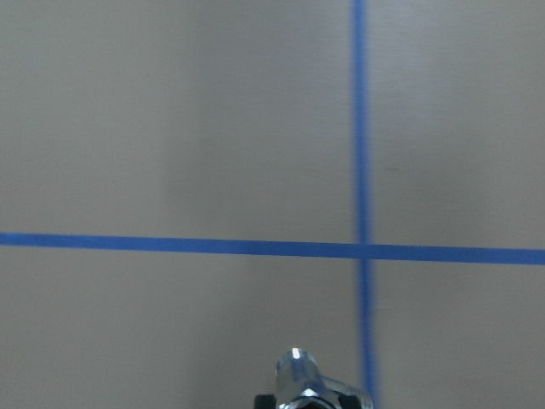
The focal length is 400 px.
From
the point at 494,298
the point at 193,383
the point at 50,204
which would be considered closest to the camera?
the point at 494,298

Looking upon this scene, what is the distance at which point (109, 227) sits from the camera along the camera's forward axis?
0.987 ft

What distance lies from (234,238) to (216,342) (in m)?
0.076

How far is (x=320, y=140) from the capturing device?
283 millimetres

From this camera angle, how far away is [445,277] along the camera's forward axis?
0.870ft

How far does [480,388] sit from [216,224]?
8.20 inches

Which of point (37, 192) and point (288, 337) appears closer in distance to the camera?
point (288, 337)

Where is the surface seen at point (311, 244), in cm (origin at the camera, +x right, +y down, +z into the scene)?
(2.7, 2.8, 27.9)

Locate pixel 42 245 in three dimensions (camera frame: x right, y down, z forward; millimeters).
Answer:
(-179, 32, 308)

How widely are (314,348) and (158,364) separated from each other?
4.50 inches

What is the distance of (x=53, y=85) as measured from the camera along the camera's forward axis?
0.315m

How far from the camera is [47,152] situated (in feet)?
1.024

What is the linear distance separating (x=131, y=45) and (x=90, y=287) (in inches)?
7.45

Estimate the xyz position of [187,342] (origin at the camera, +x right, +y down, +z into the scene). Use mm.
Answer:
(-61, 100, 287)

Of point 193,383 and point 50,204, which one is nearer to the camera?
point 193,383

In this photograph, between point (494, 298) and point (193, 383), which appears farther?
point (193, 383)

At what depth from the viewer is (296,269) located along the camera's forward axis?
0.280 metres

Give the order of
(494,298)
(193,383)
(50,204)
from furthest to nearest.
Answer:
(50,204)
(193,383)
(494,298)

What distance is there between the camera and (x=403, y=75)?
27.7cm

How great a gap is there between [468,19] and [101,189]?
0.960 feet

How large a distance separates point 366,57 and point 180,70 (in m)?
0.138

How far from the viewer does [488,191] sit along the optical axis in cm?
26.5

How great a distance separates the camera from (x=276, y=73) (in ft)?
0.952
